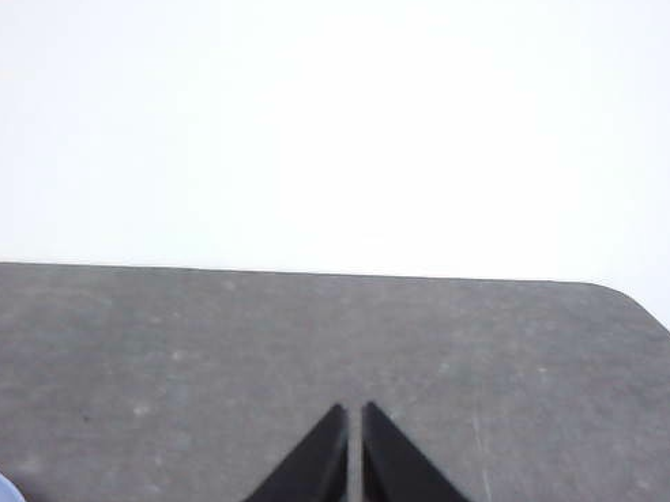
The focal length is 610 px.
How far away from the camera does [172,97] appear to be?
2.201 feet

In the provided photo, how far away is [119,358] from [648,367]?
1.742 feet

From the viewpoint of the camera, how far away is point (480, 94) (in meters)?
0.70

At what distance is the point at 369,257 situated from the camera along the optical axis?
76.5 centimetres

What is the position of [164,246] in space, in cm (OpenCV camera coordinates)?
(-20.2, -0.5, 73.4)

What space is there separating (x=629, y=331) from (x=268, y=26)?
52.9 cm

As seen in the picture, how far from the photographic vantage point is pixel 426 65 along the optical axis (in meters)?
0.68

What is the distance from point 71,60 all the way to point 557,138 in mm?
541

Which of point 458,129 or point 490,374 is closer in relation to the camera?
point 490,374

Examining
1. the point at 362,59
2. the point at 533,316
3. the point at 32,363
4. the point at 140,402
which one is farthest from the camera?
the point at 533,316

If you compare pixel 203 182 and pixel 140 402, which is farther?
pixel 203 182

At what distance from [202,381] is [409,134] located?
36.2cm

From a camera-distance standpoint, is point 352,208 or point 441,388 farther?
point 352,208

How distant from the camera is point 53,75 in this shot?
0.65 m

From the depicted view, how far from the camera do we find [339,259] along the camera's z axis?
2.500ft

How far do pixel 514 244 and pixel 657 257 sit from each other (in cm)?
19.6

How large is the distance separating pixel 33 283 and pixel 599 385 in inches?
23.67

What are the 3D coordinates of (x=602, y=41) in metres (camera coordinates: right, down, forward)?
(0.295, -0.231, 0.683)

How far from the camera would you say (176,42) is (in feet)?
2.13

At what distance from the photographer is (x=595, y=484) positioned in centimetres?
46.4

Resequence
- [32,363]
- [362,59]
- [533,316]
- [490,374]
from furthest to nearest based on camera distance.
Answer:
[533,316] > [362,59] > [490,374] > [32,363]

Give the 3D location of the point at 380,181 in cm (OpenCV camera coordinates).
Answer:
(5.4, -8.2, 72.8)

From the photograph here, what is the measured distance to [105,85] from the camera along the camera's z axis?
2.169ft
